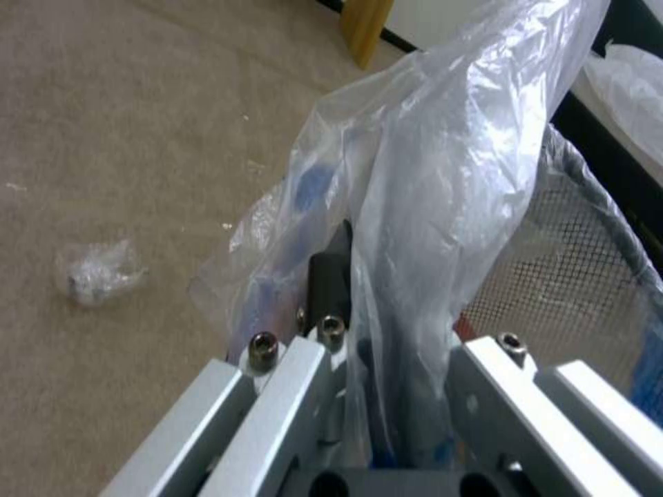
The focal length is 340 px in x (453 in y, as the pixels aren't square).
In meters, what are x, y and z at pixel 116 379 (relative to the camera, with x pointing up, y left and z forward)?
(-0.135, 0.287, 0.447)

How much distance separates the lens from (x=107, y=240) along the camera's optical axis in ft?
1.77

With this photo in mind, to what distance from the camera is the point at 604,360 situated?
0.18 m

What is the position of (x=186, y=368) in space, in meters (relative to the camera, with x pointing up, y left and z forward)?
(-0.137, 0.213, 0.497)

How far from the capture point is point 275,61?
1147mm

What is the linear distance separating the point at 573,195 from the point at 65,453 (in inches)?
20.57

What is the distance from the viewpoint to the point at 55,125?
608 mm

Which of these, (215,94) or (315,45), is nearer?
(215,94)

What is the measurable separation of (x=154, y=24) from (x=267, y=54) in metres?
0.36

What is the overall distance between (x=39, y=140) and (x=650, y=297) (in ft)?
2.61

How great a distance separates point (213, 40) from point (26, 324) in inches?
32.03

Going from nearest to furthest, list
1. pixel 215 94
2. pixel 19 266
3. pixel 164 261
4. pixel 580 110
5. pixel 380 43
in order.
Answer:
1. pixel 19 266
2. pixel 164 261
3. pixel 215 94
4. pixel 380 43
5. pixel 580 110

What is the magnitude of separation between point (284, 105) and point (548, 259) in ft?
3.06

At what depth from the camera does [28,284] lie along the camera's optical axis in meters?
0.46

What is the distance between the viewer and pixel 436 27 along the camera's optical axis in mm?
1950

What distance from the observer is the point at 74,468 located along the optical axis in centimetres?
38.3

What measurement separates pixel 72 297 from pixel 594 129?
2.59 metres

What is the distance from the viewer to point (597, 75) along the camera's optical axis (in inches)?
81.59

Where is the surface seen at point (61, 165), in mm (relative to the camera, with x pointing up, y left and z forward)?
(103, 462, 572)

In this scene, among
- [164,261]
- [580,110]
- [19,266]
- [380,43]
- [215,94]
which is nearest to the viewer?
[19,266]

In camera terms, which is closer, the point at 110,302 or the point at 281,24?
the point at 110,302

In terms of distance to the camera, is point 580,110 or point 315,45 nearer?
point 315,45

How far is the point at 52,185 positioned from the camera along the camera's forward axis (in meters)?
0.55
